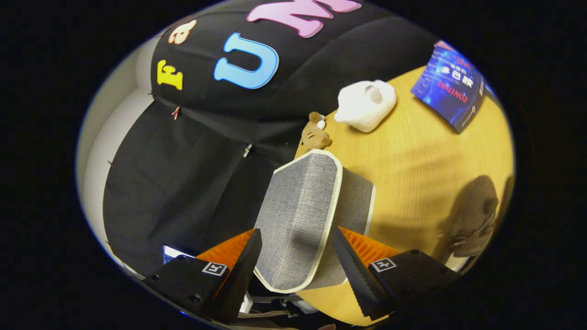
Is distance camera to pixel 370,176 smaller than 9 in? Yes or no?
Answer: no
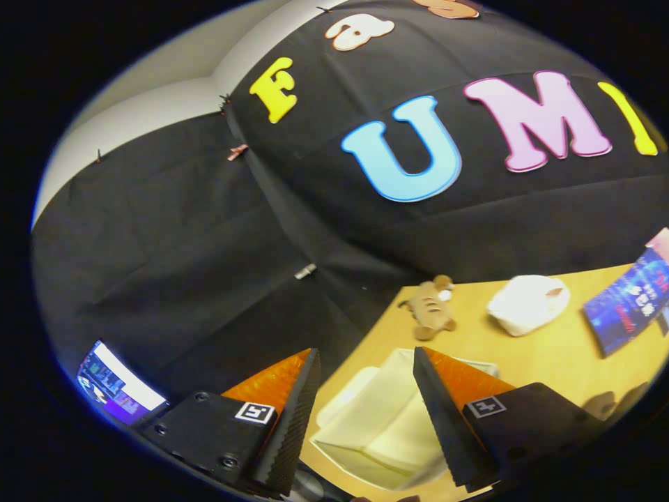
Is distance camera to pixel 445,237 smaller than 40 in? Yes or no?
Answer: yes
